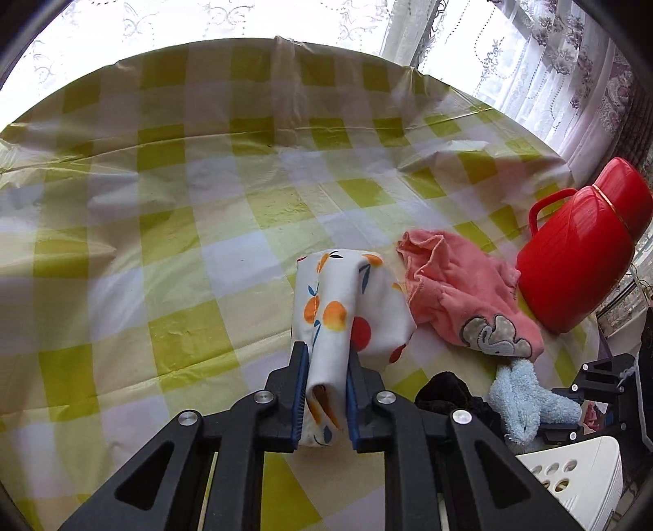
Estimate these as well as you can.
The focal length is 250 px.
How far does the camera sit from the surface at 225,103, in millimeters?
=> approx. 231mm
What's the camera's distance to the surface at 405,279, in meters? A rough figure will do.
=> approx. 0.22m
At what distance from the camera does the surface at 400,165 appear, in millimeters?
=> approx. 345mm
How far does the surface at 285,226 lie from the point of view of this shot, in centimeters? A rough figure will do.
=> approx. 23cm
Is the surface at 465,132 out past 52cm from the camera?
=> nope
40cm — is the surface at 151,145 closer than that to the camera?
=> yep
